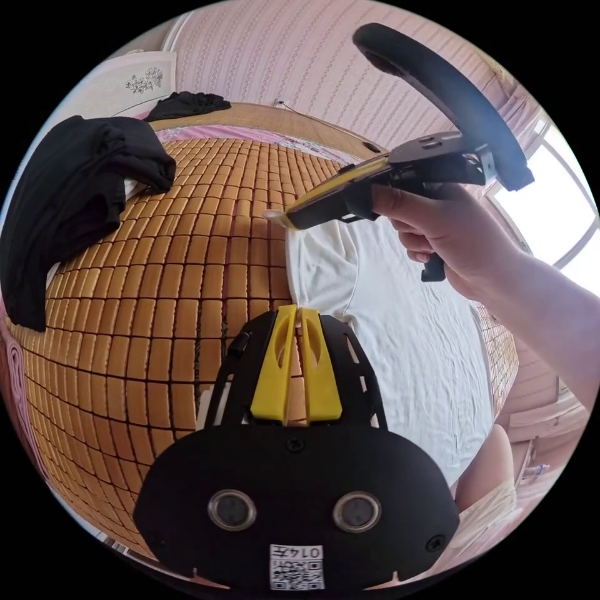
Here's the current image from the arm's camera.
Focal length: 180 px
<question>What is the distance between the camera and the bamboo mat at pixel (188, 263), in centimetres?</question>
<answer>16.4 centimetres.</answer>
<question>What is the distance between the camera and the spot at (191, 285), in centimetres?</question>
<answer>15.7 centimetres.</answer>
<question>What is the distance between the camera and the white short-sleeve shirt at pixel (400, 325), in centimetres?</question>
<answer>22.9 centimetres.</answer>
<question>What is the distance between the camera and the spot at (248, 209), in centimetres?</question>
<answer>21.8 centimetres.</answer>
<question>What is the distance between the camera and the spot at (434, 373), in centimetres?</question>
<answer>21.7 centimetres.</answer>
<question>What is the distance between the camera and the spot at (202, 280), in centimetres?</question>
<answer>16.4 centimetres.</answer>
